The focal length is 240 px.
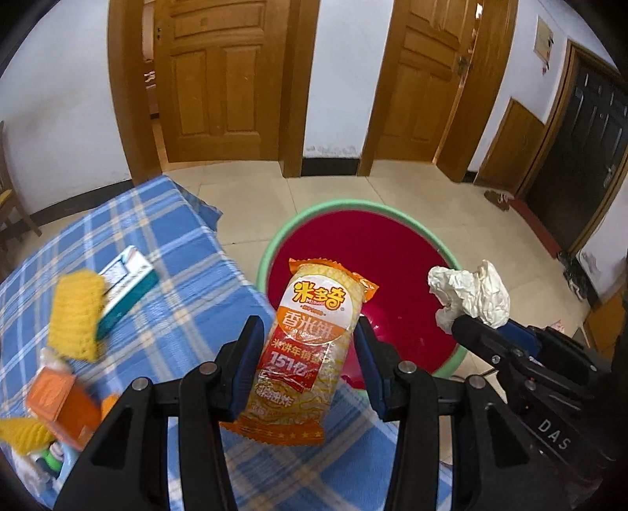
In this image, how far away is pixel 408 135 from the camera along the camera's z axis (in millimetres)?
1514

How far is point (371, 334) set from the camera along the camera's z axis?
0.325ft

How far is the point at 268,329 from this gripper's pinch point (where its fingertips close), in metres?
0.061

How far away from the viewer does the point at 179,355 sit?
0.503ft

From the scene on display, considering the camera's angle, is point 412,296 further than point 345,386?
Yes

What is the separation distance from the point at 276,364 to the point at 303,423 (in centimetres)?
2.9

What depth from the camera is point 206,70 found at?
937mm

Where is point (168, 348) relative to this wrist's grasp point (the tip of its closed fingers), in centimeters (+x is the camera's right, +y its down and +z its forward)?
(-11.1, 3.4, 2.5)

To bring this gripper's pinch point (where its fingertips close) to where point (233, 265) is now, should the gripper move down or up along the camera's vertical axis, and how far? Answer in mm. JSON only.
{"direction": "up", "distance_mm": 30}

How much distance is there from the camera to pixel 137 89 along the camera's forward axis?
0.742m

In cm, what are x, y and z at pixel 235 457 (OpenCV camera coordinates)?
(-5.0, 12.9, 11.3)

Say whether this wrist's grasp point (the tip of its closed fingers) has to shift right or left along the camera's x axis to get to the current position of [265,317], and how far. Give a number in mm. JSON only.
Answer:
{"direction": "left", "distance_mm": 36}

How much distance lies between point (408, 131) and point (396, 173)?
0.372 m

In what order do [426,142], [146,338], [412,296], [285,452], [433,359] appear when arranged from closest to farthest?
[285,452] < [146,338] < [433,359] < [412,296] < [426,142]

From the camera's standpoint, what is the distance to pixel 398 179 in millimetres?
1476

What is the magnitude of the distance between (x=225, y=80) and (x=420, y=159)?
1.552m

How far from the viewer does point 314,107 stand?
1024 mm

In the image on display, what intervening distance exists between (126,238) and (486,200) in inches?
84.93

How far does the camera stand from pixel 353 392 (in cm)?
15.5

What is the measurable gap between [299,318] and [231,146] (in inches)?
59.08

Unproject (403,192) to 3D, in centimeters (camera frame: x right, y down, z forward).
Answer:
(56.9, -42.0, 137.7)

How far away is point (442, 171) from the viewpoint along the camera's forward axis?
1702 millimetres

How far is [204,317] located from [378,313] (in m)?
0.353

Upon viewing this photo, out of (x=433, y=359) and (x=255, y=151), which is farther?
(x=255, y=151)

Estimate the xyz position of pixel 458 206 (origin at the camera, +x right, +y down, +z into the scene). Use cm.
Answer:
(99.2, -35.8, 138.2)

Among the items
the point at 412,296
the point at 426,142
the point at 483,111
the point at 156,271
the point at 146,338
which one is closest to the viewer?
the point at 146,338

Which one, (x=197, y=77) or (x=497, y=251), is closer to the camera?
(x=197, y=77)
